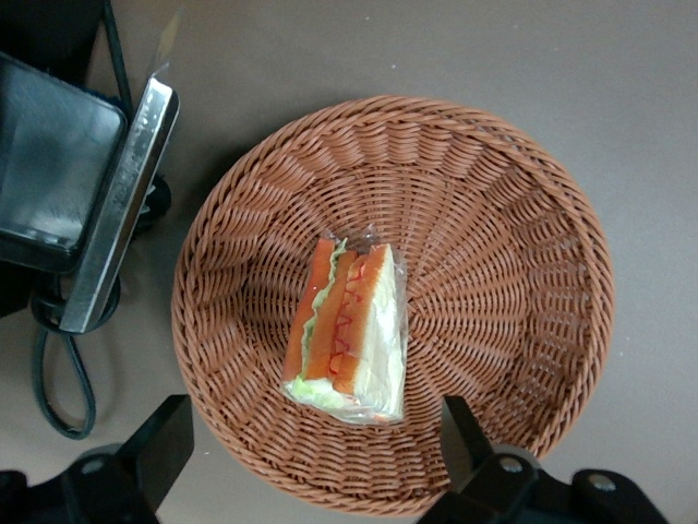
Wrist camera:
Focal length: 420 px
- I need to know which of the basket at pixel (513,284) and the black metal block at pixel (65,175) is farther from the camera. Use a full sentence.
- Of the basket at pixel (513,284) and the black metal block at pixel (65,175), the more distant from the viewpoint is the basket.
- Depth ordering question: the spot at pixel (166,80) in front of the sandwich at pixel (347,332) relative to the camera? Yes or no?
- no
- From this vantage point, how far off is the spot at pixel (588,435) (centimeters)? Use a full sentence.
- The camera is separated from the spot at pixel (588,435) by 36.4 cm.
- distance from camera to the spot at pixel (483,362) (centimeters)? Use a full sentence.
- Looking through the camera, the spot at pixel (483,362) is about 32.8 cm away.
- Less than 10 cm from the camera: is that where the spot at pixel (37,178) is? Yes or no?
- no
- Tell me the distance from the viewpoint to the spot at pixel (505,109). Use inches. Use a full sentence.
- The estimated depth of the spot at pixel (505,109) from the camera is 11.9 in.
